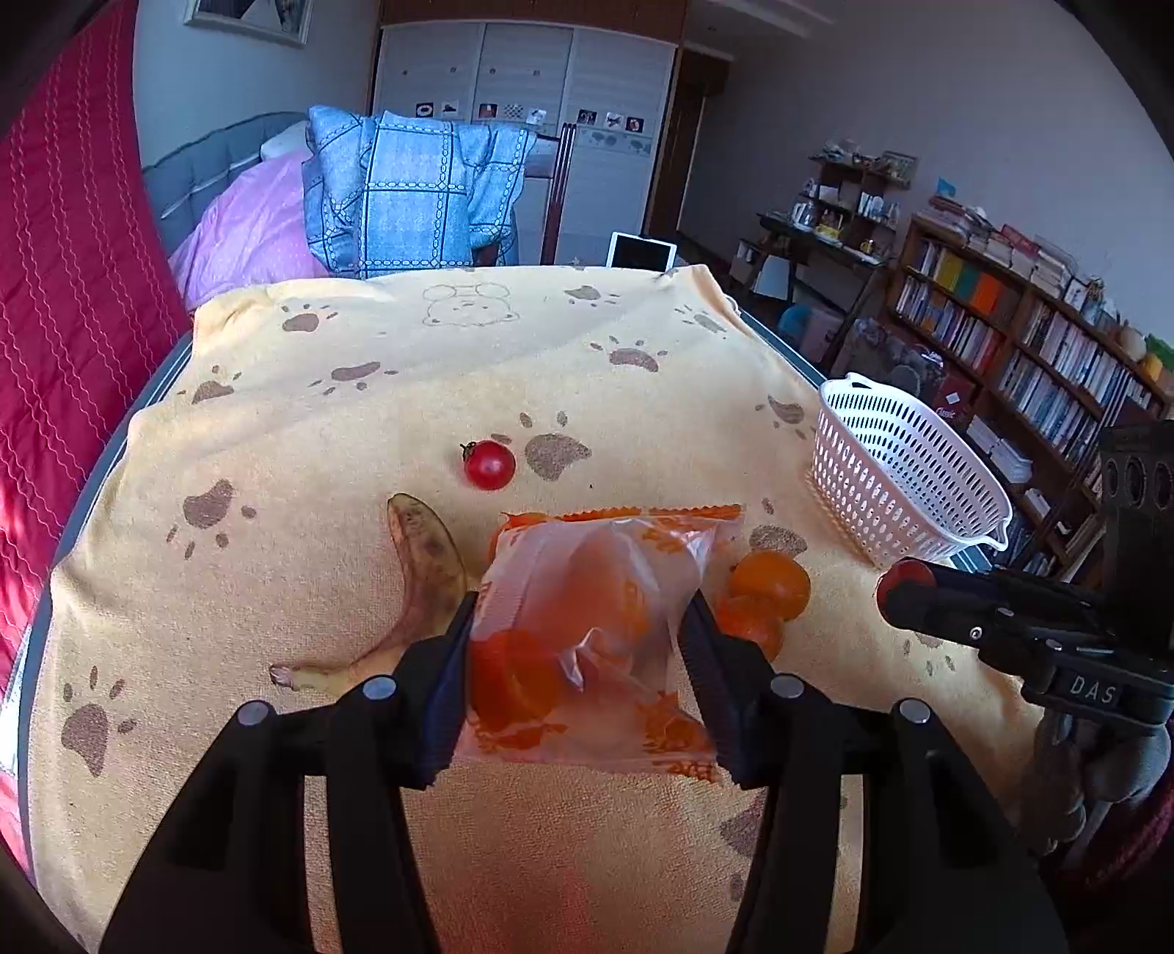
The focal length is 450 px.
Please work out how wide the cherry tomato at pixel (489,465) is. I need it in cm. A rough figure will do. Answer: 3 centimetres.
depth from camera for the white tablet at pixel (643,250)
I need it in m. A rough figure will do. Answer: 1.37 metres.
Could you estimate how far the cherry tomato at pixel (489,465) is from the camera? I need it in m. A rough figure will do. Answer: 0.25 metres.
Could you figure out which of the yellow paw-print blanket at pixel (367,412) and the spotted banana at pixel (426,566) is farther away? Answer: The yellow paw-print blanket.
